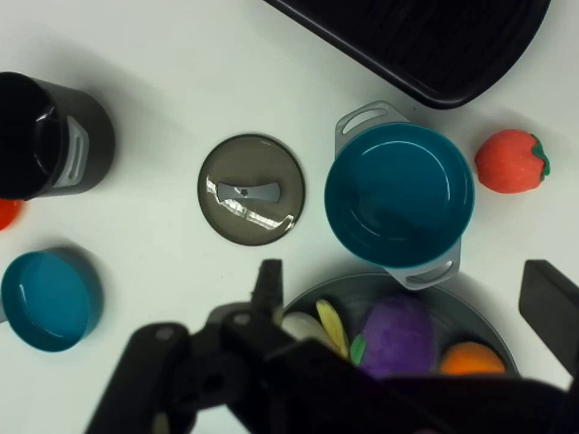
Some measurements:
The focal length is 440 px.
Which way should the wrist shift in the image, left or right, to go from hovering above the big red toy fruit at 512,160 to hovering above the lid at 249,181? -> left
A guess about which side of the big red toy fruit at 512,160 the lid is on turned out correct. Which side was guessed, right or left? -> left
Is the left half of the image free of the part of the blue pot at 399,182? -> yes
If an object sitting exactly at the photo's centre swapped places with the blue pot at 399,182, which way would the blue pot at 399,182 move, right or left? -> left
